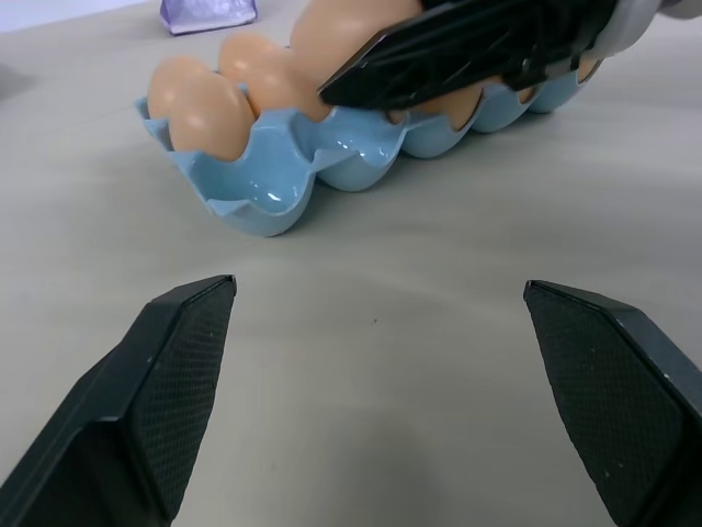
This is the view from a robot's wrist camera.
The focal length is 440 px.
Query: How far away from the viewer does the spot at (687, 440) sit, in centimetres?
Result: 5.6 cm
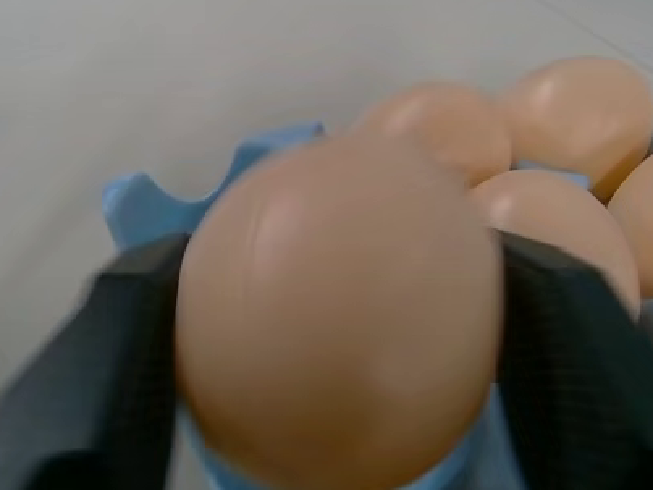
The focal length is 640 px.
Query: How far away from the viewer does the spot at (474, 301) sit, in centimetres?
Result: 7.6 cm
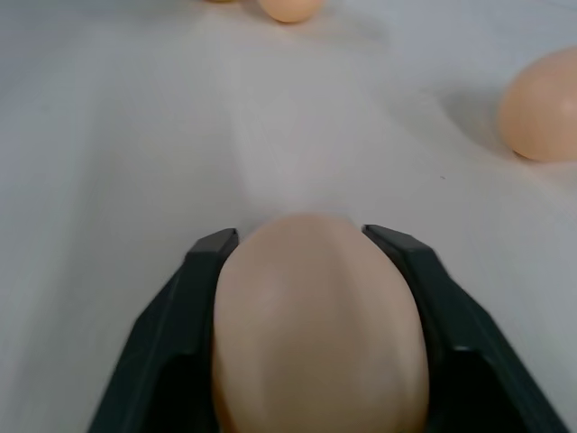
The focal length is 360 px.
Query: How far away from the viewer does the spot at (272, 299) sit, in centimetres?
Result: 6.3 cm
